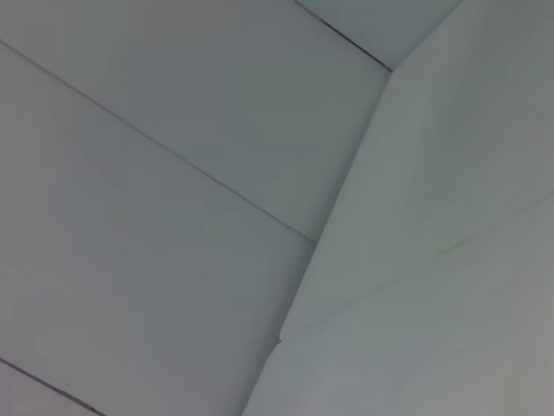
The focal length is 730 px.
Check if the spot at (217, 371) is closer to camera than the spot at (526, 220). Reply YES or NO.
Answer: NO
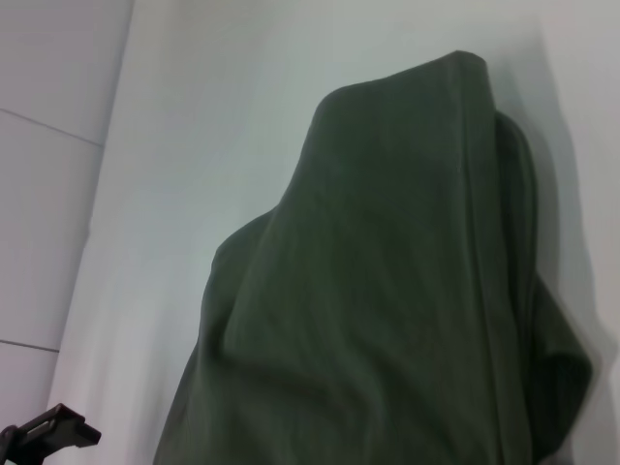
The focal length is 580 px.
Check if the spot at (146, 57) is closer to camera than the spot at (511, 91). Reply YES or NO.
Answer: NO
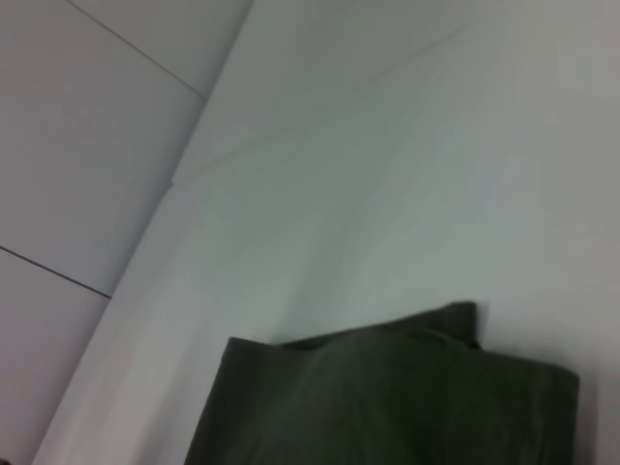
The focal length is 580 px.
Check if the spot at (109, 174) is closer to camera than the spot at (255, 390). Reply YES or NO.
Answer: NO
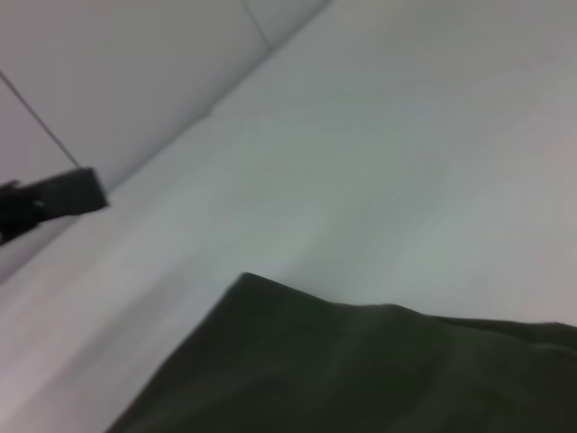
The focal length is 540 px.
Check if the spot at (86, 409) is closer to camera than the spot at (75, 280). Reply YES or NO.
Answer: YES
